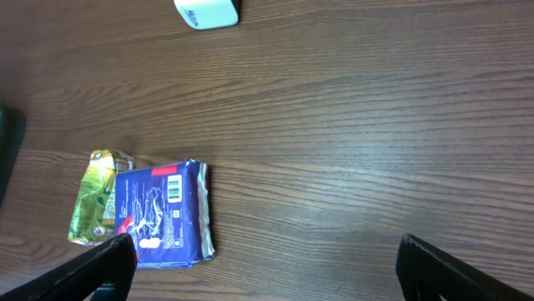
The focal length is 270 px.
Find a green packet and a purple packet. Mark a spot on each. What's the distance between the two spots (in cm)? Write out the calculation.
Green packet: pixel (92, 230), depth ~ 38.3 cm
Purple packet: pixel (162, 213), depth ~ 33.3 cm
Gap in the image plane ~ 12.6 cm
Depth gap = 38.3 - 33.3 = 5.0 cm
Total distance = sqrt(gap in the image plane**2 + depth gap**2) = sqrt(12.6**2 + 5.0**2) = 13.6 cm
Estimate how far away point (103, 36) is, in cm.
51.9
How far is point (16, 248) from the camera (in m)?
0.483
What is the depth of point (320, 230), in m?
0.327
